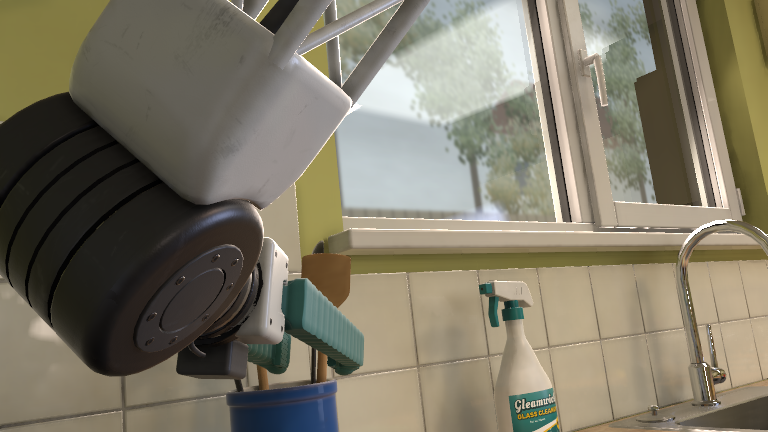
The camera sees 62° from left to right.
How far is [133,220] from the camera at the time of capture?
0.736ft

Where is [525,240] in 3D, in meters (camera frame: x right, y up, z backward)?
(0.246, -0.043, -1.115)

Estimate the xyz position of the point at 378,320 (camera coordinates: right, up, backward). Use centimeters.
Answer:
(-0.8, -15.8, -96.9)

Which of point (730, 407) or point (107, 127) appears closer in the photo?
point (107, 127)

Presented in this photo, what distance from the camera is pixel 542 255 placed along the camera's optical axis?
4.010 feet

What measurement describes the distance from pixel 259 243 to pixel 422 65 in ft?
11.40

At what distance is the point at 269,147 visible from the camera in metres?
0.24

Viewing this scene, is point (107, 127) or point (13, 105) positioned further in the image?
point (13, 105)

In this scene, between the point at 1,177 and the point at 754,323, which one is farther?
the point at 754,323

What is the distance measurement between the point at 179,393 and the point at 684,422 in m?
0.89

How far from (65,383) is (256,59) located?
0.63 m

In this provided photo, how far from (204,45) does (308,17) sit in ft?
0.12

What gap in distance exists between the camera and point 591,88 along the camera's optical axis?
1548 mm

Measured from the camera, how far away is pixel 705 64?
1.92 meters

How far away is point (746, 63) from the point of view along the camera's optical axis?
1.94 metres

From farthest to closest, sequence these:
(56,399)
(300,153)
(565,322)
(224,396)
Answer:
(565,322) > (224,396) > (56,399) > (300,153)

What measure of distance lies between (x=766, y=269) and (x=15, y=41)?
178.8 centimetres

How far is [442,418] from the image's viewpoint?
3.275 feet

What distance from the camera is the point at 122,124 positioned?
9.23 inches

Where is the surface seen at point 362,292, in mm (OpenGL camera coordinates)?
(-32, -115, -963)

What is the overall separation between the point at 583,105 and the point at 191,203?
1414 millimetres

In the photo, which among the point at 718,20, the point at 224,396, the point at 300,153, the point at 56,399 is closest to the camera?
the point at 300,153

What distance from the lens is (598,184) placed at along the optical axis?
1.48 metres
